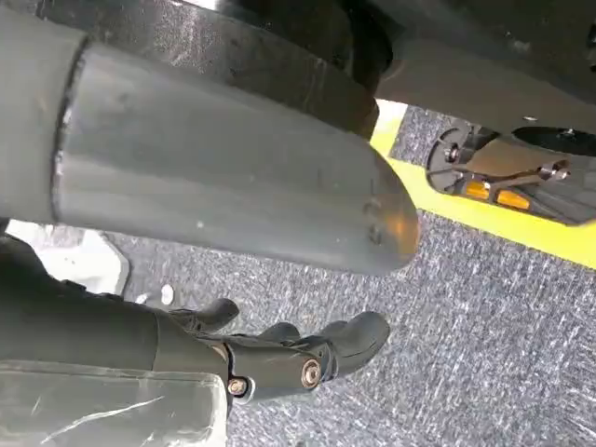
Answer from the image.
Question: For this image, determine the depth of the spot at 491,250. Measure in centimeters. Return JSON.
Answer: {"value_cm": 54.6}

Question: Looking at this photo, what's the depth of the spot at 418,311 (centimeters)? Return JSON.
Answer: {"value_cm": 59.9}

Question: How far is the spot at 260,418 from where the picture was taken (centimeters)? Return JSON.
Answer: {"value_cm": 76.0}

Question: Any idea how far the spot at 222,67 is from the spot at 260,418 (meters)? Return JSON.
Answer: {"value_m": 0.784}

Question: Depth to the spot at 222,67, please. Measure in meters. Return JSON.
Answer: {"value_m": 0.093}

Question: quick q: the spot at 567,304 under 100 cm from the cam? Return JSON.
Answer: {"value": true}

